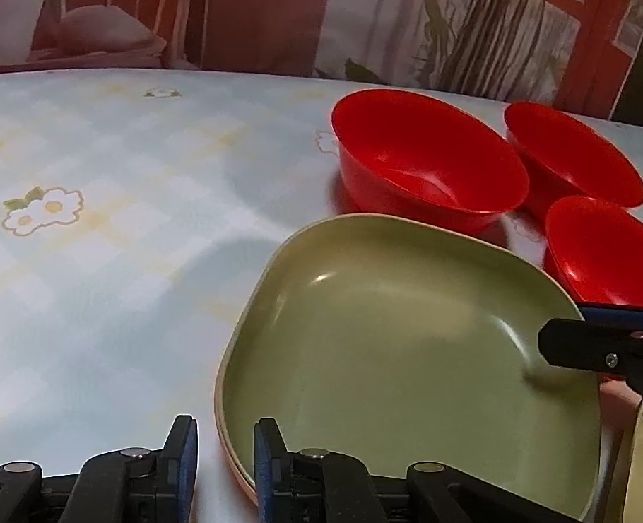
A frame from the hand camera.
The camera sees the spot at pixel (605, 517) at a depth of 19.7 cm.
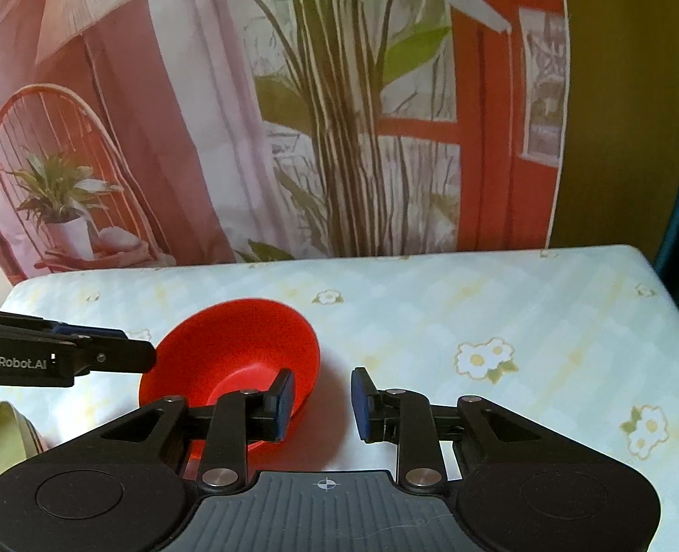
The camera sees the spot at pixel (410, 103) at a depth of 28.5 cm.
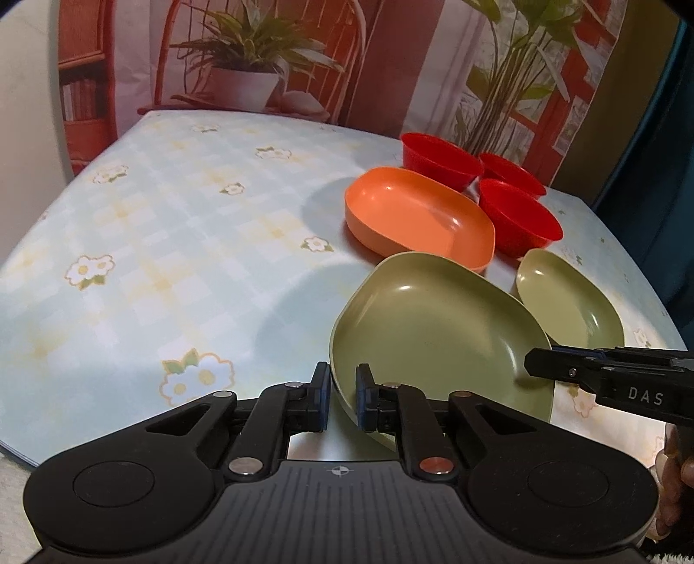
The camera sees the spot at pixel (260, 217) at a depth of 29.2 cm.
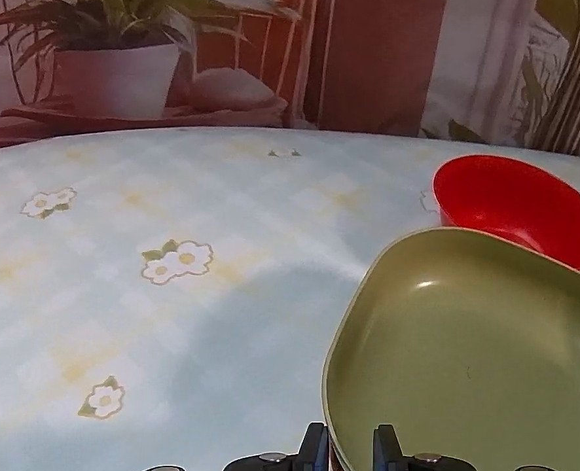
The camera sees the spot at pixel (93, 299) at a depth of 28.3 cm.
